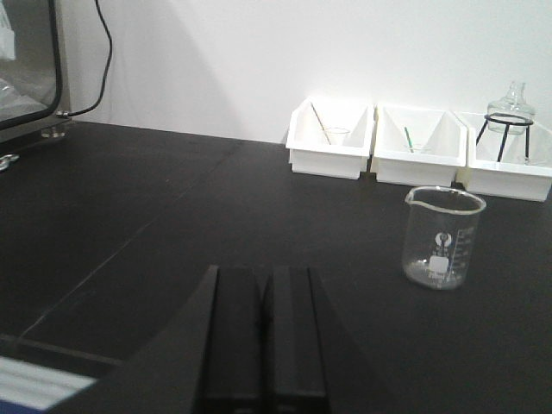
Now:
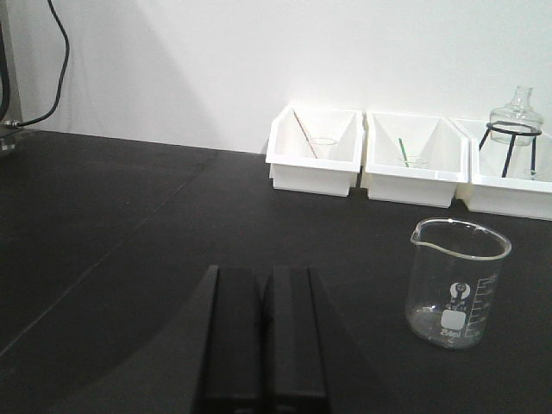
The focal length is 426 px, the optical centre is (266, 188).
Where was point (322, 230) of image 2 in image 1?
[335, 205]
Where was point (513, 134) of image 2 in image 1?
[507, 124]
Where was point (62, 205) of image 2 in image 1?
[113, 181]
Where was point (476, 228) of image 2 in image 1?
[459, 193]
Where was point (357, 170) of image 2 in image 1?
[367, 155]
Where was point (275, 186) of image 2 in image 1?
[294, 170]
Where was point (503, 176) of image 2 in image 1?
[498, 161]
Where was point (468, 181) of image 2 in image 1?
[466, 165]
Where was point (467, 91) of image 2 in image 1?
[469, 87]
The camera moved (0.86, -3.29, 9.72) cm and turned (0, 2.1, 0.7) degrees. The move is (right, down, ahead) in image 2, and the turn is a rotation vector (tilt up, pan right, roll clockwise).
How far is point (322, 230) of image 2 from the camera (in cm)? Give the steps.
Same point in image 1: (335, 205)
Lens distortion: small
Without the rotation = (335, 205) rotated by (0, -2.1, -0.7) degrees = (319, 204)
Shift in y = 204 - 230 = -26 px
Pixels from centre = 204 - 188 = 16 px
Depth = (focal length * move down - pixels from centre * move ahead) / shift = (426 * (-3.29) - 16 * 9.72) / (-26) = (-1401.54 - 155.52) / (-26) = -1557.06 / (-26) = 59.9 cm
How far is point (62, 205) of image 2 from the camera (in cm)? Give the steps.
Same point in image 1: (113, 181)
Lens distortion: small
Without the rotation = (113, 181) rotated by (0, -2.1, -0.7) degrees = (95, 183)
Shift in x = 95 - 62 = 33 px
Pixels from centre = 95 - 266 = -171 px
Depth = (focal length * move right - pixels from centre * move ahead) / shift = (426 * 0.86 - (-171) * 9.72) / 33 = (366.36 - (-1662.12)) / 33 = 2028.48 / 33 = 61.5 cm
